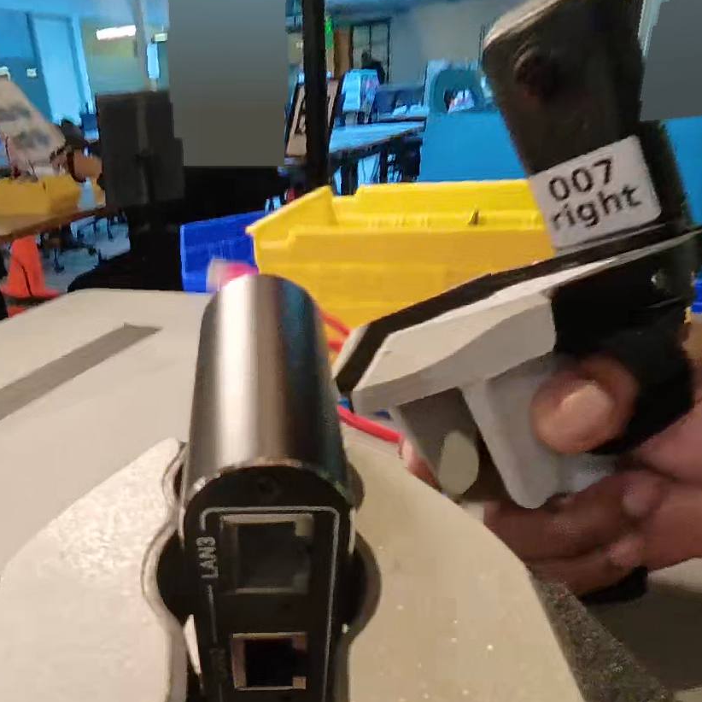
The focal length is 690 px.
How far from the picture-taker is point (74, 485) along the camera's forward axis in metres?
0.368

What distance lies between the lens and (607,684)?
0.075 metres

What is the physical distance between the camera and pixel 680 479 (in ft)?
0.795

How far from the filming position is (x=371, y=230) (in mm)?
497

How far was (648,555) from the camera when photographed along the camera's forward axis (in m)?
0.248

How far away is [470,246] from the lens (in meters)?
0.487

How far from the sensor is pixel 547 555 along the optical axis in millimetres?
243
